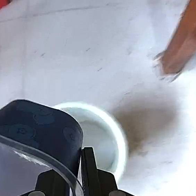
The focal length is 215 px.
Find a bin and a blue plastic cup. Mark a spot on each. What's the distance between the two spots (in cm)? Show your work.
Bin: pixel (108, 129), depth ≈ 37.8 cm
Blue plastic cup: pixel (36, 129), depth ≈ 11.1 cm
Gap in the image plane ≈ 9.2 cm
Depth gap = 37.8 - 11.1 = 26.7 cm
Straight-line distance = sqrt(gap in the image plane^2 + depth gap^2) = sqrt(9.2^2 + 26.7^2) = 28.2 cm
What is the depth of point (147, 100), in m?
0.529
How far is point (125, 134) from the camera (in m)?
0.524
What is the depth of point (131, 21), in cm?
57.9
